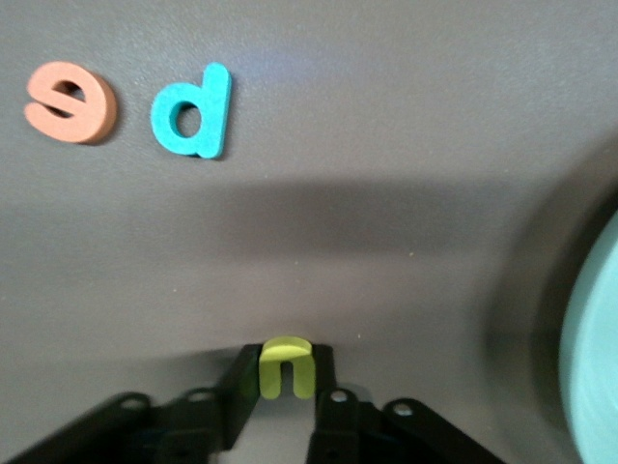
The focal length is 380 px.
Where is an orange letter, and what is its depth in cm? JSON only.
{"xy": [91, 118], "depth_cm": 12.5}
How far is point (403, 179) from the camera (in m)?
0.144
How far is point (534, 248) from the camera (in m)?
0.152
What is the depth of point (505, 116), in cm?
14.2
